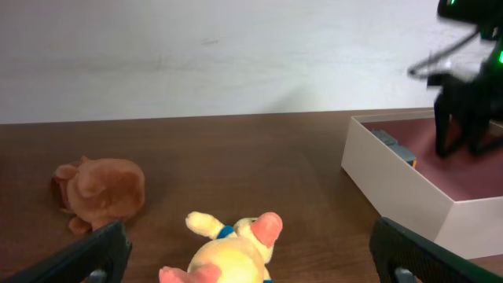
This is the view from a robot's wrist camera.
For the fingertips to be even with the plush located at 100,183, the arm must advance 16.7 centimeters.
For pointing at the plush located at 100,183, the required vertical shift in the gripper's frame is down.
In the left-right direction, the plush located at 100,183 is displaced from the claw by 17.3 centimeters left.
